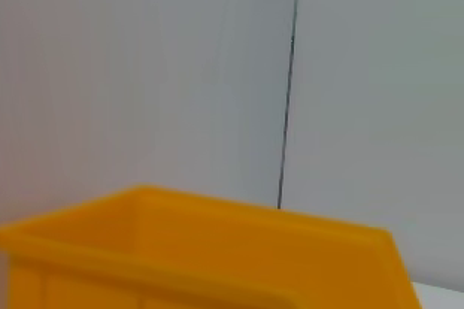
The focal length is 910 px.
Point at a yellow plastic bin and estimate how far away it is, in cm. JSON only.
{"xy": [181, 245], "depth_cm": 59.7}
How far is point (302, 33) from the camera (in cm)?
88.4
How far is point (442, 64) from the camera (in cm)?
83.5
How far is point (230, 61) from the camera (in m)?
0.795
